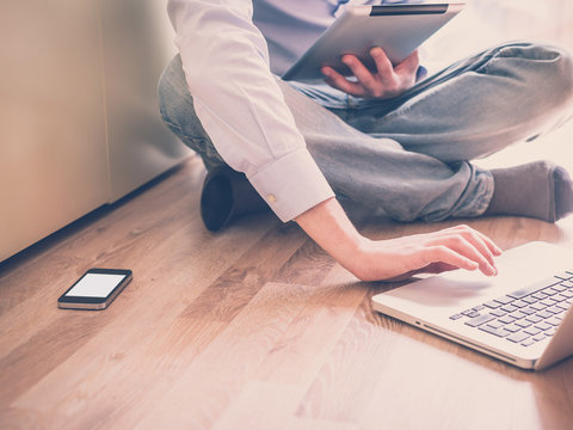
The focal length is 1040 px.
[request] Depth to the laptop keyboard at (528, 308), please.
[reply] approximately 51.3 inches
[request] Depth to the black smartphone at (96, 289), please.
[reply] approximately 58.1 inches
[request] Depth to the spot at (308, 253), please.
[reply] approximately 63.5 inches
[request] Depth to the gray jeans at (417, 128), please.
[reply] approximately 69.6 inches
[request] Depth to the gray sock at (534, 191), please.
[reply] approximately 67.6 inches
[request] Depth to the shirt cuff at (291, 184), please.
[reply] approximately 55.0 inches
